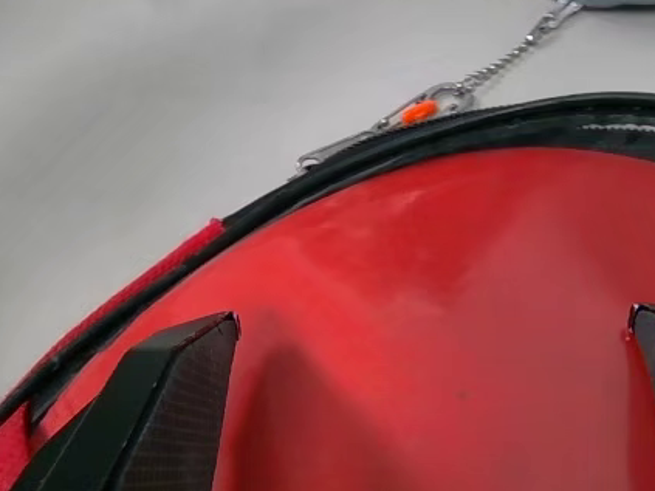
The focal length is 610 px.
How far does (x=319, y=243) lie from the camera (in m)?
0.13

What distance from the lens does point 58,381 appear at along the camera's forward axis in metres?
0.13

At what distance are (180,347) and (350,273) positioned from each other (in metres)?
0.05

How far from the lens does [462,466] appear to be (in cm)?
9.2

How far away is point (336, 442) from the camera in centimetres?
10.0

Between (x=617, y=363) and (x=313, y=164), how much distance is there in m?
0.09

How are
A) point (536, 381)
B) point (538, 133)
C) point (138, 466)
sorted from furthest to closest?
1. point (538, 133)
2. point (536, 381)
3. point (138, 466)

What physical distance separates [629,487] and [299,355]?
0.06 m

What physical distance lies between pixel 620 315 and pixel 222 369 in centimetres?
6.8

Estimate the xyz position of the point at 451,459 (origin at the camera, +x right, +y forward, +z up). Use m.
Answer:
(0.019, 0.093, -0.034)

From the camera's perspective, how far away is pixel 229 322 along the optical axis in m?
0.10

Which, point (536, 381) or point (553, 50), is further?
point (553, 50)

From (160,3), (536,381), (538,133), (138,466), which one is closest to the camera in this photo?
(138,466)

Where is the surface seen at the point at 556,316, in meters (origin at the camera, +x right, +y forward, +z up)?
(0.040, 0.105, -0.013)

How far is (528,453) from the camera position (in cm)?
9.1

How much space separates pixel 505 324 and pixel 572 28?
0.374 feet

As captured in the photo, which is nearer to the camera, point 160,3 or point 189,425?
point 189,425

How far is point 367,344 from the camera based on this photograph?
10.9 centimetres

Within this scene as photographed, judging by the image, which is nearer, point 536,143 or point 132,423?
point 132,423

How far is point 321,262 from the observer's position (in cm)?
12.3

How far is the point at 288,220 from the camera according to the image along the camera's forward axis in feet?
0.44

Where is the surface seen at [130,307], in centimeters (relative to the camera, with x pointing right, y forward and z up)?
(-4.3, 13.6, -1.4)
